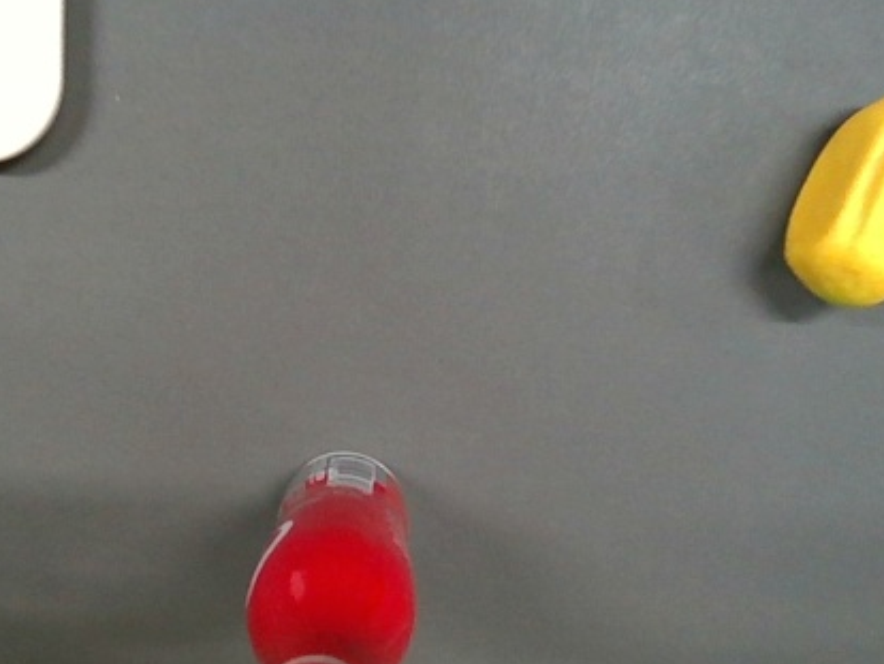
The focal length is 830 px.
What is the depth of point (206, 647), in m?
0.368
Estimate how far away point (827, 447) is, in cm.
34.5
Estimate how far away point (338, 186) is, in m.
0.330
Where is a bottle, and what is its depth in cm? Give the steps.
Position in the image: (332, 590)
Endpoints: (248, 630), (411, 630)
Size in the image = 411 - 248 = 163 px
True size ≈ 4.7 cm
Depth = focal length × true size / size in the image = 830 × 4.7 / 163 = 23.9 cm
